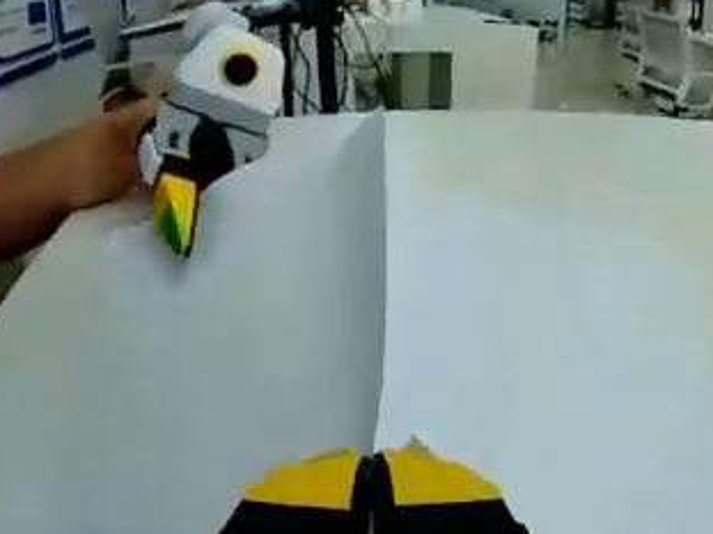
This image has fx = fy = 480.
How far does the surface at (542, 276) sit from the surface at (555, 305)? Report lengths in centimetres.
Answer:
about 3.1cm
Does the gap between the lens and the surface at (253, 349) exceed 60cm? Answer yes or no.
Answer:
no
Depth reading at the surface at (351, 397)? Report lengths in centimetres.
Answer:
about 21.9cm
